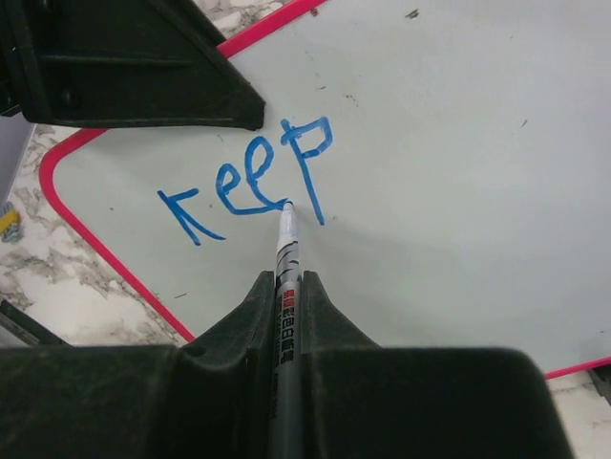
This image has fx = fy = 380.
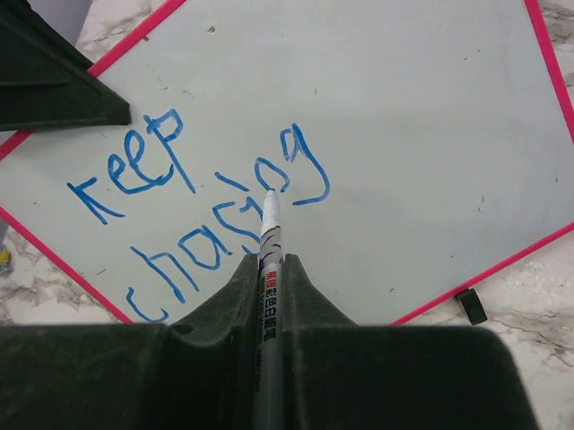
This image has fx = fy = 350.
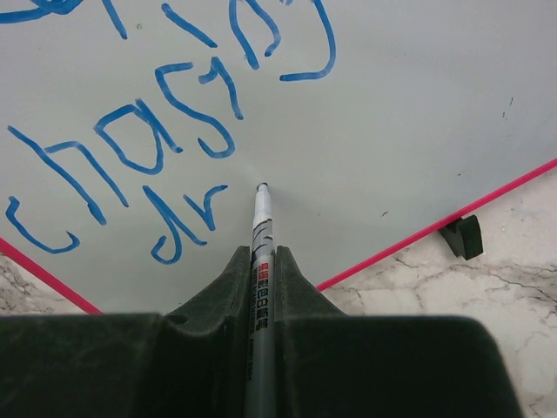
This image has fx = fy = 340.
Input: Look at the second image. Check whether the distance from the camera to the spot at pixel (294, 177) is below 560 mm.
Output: Yep
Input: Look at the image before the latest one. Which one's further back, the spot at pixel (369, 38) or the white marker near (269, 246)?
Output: Farther: the spot at pixel (369, 38)
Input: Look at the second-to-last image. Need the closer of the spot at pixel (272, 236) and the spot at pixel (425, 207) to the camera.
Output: Closer: the spot at pixel (272, 236)
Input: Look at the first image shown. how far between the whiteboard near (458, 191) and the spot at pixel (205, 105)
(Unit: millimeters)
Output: It's about 122 mm.
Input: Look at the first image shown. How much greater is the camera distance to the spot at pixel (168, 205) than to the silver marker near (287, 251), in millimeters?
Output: It's 33 mm farther away.
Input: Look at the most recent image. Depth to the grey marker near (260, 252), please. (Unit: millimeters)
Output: Around 133 mm.
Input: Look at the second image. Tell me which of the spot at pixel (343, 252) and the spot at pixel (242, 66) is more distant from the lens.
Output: The farther one is the spot at pixel (343, 252).
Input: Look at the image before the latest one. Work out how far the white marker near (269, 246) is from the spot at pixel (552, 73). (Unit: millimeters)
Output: approx 214 mm
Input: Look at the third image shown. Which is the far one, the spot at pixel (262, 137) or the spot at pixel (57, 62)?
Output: The spot at pixel (262, 137), I'd say.
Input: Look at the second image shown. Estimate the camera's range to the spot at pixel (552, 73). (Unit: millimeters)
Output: About 219 mm.
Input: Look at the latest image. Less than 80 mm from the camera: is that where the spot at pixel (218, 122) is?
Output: Nope
